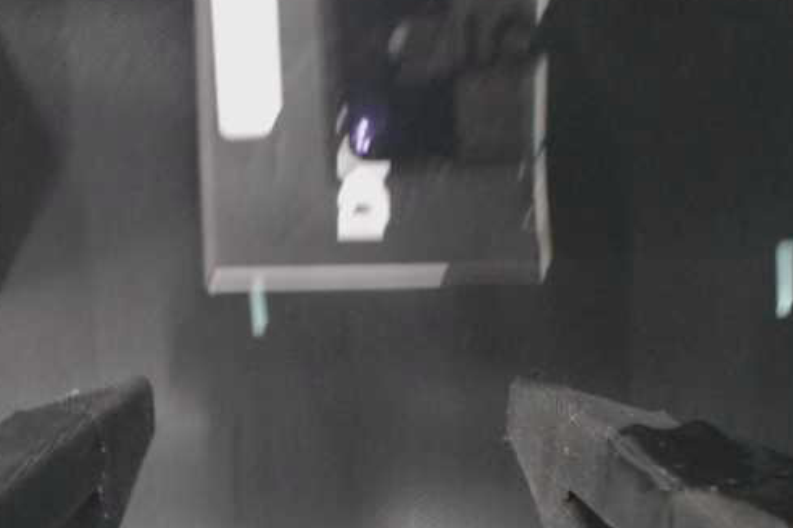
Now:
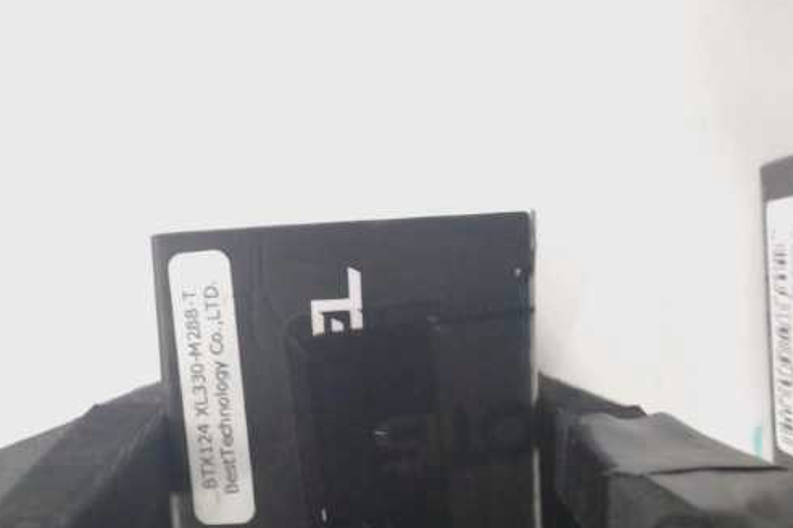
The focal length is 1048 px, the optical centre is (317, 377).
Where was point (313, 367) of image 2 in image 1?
out of view
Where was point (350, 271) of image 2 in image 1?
out of view
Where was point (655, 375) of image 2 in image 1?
out of view
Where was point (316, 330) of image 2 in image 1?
out of view
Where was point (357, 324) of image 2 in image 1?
out of view
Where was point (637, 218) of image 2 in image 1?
out of view
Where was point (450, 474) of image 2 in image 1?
out of view
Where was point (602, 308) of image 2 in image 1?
out of view
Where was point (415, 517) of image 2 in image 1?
out of view
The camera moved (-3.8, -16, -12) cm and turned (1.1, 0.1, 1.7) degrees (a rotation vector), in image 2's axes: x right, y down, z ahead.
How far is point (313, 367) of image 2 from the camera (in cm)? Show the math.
Same point in image 1: out of view, so can't triangulate
Estimated depth ≈ 13.3 cm
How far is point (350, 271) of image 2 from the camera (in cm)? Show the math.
Same point in image 1: out of view, so can't triangulate
Estimated depth ≈ 13.1 cm
